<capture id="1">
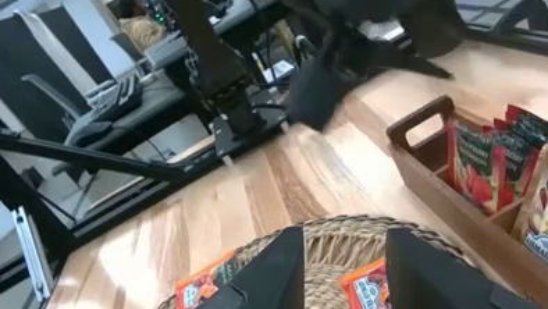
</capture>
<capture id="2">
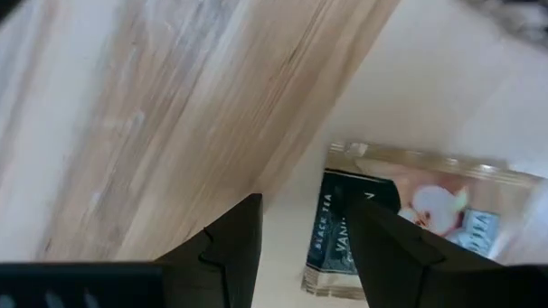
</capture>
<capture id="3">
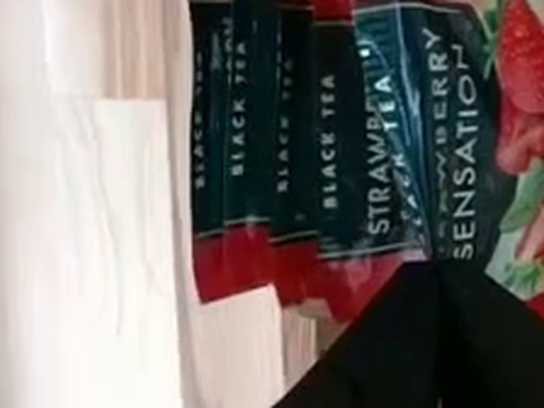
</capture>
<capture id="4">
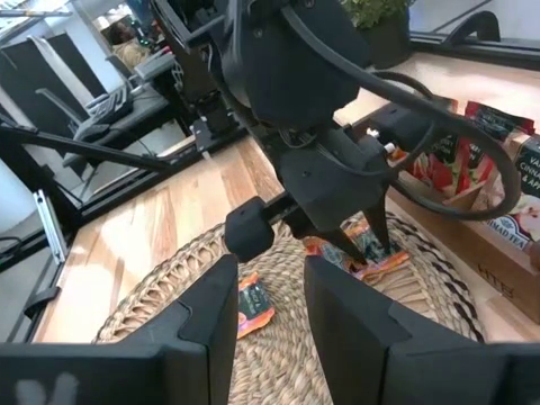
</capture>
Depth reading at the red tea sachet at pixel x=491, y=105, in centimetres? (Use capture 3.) approx. 12.0 cm
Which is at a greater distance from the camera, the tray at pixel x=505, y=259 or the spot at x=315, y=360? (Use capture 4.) the spot at x=315, y=360
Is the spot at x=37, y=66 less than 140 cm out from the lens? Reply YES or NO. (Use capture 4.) NO
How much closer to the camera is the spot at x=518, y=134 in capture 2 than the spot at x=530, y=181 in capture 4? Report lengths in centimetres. 12.2 cm
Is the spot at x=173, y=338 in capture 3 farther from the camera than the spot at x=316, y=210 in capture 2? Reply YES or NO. YES
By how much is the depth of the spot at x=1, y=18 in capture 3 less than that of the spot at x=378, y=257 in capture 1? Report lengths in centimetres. 11.8 cm
